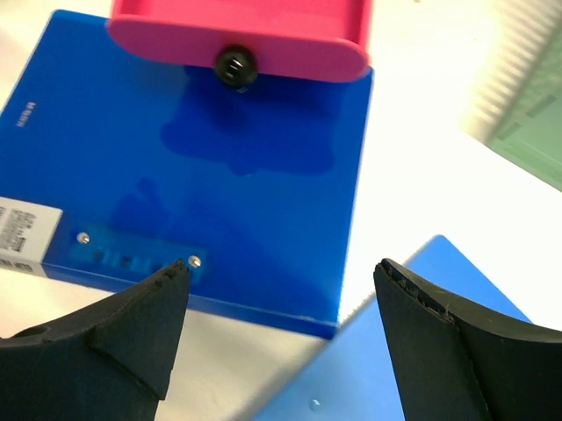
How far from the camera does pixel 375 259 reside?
0.271 metres

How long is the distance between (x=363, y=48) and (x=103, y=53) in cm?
24.3

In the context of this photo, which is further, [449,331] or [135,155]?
[135,155]

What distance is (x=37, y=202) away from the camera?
266mm

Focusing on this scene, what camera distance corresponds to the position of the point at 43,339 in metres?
0.066

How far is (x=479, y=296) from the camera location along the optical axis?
0.858 feet

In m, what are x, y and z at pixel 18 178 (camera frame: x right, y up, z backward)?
(-0.213, 0.027, -0.272)

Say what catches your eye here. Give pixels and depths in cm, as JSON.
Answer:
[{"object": "small black knob", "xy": [234, 64], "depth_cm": 21.8}]

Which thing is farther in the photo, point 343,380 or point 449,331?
point 343,380

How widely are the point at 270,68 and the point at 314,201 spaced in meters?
0.103

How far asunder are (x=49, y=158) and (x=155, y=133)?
87mm

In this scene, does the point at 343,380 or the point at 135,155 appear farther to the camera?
the point at 135,155

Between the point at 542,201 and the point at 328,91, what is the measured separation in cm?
20.4

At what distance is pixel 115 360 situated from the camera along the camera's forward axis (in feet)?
0.273

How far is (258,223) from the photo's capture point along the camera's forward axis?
0.267 meters

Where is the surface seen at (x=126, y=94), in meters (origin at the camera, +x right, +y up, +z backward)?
(-0.139, 0.104, -0.299)

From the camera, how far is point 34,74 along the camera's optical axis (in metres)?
0.304

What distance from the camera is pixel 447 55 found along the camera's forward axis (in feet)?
1.071
